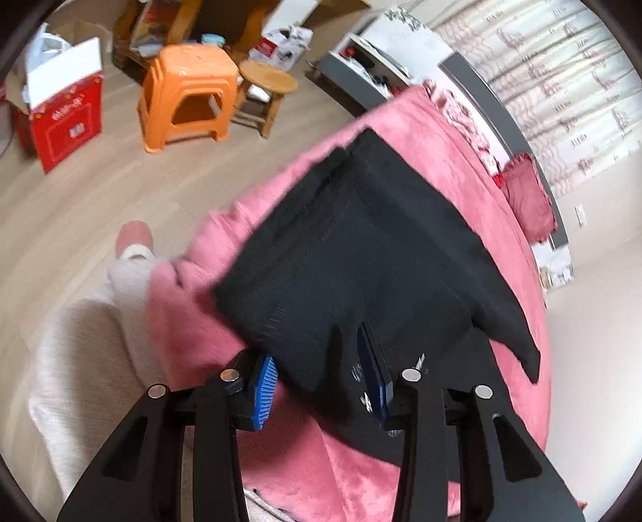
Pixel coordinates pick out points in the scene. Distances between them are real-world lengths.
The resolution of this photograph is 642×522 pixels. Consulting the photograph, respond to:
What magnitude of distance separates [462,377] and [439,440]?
0.236 meters

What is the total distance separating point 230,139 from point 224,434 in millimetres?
917

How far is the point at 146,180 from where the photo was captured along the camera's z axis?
0.535 metres

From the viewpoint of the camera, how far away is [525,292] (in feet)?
2.207

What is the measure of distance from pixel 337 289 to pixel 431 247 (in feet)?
0.471

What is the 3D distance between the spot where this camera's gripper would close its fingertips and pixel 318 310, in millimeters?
18

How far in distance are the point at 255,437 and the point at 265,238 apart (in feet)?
0.392

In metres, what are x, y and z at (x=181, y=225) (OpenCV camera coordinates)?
(-0.366, -0.110, 0.568)

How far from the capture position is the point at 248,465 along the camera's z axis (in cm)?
9.4

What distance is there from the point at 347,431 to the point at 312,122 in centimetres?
126.0

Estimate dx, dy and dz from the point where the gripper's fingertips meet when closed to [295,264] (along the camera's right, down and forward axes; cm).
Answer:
(-1.6, -3.7, 2.1)

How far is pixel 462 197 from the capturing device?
47.6cm

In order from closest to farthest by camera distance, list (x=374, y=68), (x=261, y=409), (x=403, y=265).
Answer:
(x=261, y=409) → (x=403, y=265) → (x=374, y=68)

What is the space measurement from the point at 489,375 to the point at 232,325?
33.8cm

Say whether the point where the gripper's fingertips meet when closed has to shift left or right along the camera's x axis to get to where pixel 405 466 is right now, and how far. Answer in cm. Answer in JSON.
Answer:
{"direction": "right", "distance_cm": 2.1}

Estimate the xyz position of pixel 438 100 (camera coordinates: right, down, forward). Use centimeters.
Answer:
(64.8, -91.5, 102.0)

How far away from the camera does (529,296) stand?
2.303ft

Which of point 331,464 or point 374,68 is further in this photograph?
point 374,68

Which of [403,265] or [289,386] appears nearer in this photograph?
[289,386]

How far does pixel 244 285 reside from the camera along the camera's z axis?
0.408 ft

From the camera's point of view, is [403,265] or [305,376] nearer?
[305,376]

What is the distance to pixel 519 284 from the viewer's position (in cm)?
61.6

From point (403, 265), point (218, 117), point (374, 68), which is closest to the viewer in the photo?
point (403, 265)

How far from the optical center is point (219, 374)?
7.5cm

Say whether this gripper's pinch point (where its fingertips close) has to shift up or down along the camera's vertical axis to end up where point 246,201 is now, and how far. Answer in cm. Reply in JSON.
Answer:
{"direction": "up", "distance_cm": 9.0}

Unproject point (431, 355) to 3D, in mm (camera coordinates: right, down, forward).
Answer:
(103, 83, 205)

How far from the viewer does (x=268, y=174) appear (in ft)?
2.630
